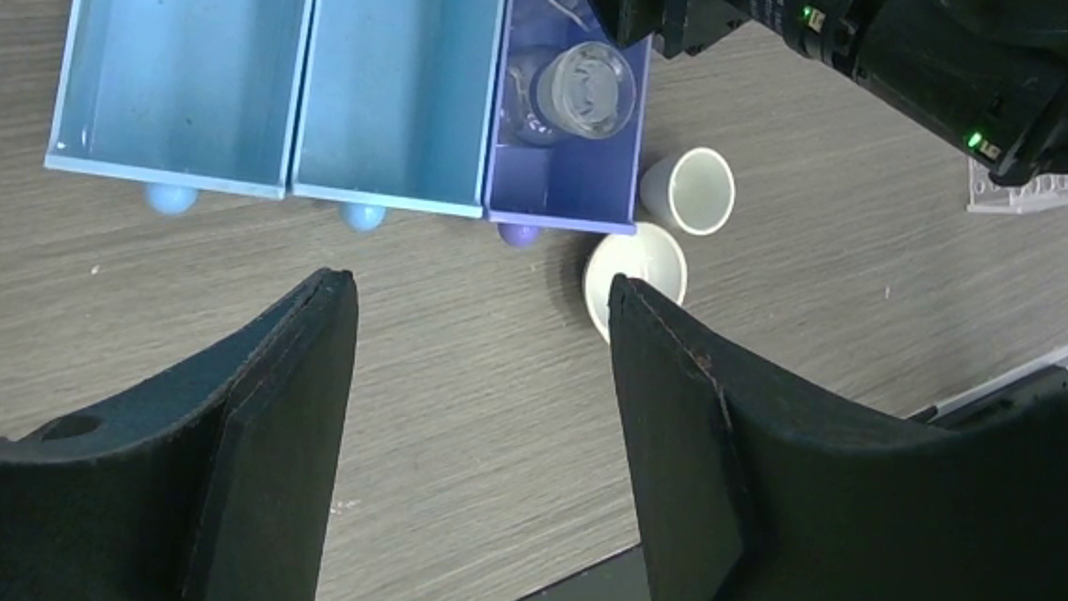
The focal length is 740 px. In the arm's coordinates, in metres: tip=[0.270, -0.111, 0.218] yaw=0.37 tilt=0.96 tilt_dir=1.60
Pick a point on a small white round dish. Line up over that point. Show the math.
Small white round dish: at (652, 256)
Going straight down, the gripper lands at: (291, 235)
Error right in the picture ~ 0.188 m
Error up in the picture ~ -0.015 m
Picture right, in the arm's axes = (cos(yaw), sin(yaw)) = (cos(0.37), sin(0.37)) = (0.932, 0.362)
Picture up, in the arm's axes = (-sin(yaw), cos(yaw)) = (-0.362, 0.932)
Move = error right * picture right + error up * picture up = 0.188 * (0.932, 0.362) + (-0.015) * (-0.362, 0.932) = (0.181, 0.054) m
Goal = tip + move = (0.270, -0.111) + (0.181, 0.054) = (0.451, -0.057) m
Distance to move = sqrt(0.181**2 + 0.054**2) = 0.189 m
Already lined up (within 0.02 m)? 0.189 >= 0.02, so no
